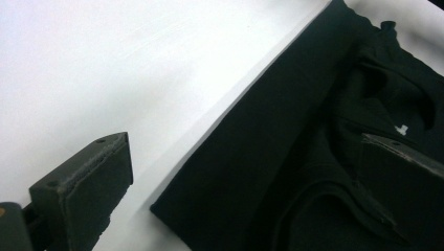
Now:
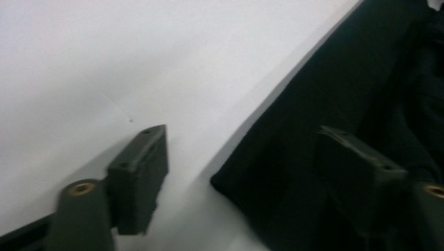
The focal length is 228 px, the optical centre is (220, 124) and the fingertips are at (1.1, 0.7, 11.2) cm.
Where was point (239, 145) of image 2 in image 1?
[175, 177]
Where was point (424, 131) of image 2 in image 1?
[340, 148]
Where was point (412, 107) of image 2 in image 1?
[330, 128]
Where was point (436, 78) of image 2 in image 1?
[351, 102]
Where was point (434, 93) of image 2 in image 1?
[347, 115]
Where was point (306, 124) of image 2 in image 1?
[240, 150]
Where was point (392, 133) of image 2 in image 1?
[312, 153]
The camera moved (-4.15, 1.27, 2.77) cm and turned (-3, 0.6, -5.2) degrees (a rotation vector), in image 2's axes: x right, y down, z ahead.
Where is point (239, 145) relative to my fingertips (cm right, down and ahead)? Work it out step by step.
In image 1: (175, 177)
Lens distortion: small
Without the rotation = (175, 177) rotated by (3, -0.6, 5.2) degrees = (169, 160)
Disparity in x = 169 − 239 = -70 px
Pixels from centre = 169 − 220 = -51 px
Depth = (focal length × move right − pixels from centre × move ahead) ÷ disparity = (228 × (-4.15) − (-51) × 2.77) ÷ (-70) = (-946.2 − (-141.27)) ÷ (-70) = -804.93 ÷ (-70) = 11.5 cm
Right of the camera = (x − centre x) × depth ÷ focal length = (239 − 220) × 11.5 ÷ 228 = 1.0 cm
Down from the camera = (y − centre y) × depth ÷ focal length = (145 − 124) × 11.5 ÷ 228 = 1.1 cm
Offset = (right, down, depth) − fingertips = (1.0, 1.1, 11.5) − (1.1, 0.7, 11.2) = (-0.1, 0.4, 0.3) cm
Between the fingers? yes
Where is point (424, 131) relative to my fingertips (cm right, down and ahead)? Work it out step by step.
In image 1: (340, 148)
Lens distortion: small
Without the rotation = (340, 148) rotated by (3, -0.6, 5.2) degrees = (334, 146)
Disparity in x = 334 − 424 = -90 px
Pixels from centre = 334 − 220 = 114 px
Depth = (focal length × move right − pixels from centre × move ahead) ÷ disparity = (228 × (-4.15) − 114 × 2.77) ÷ (-90) = (-946.2 − 315.78) ÷ (-90) = -1261.98 ÷ (-90) = 14.0 cm
Right of the camera ≈ 12.7 cm
Down from the camera ≈ 0.4 cm
Offset = (right, down, depth) − fingertips = (12.7, 0.4, 14.0) − (1.1, 0.7, 11.2) = (11.6, -0.3, 2.8) cm
Between the fingers? no
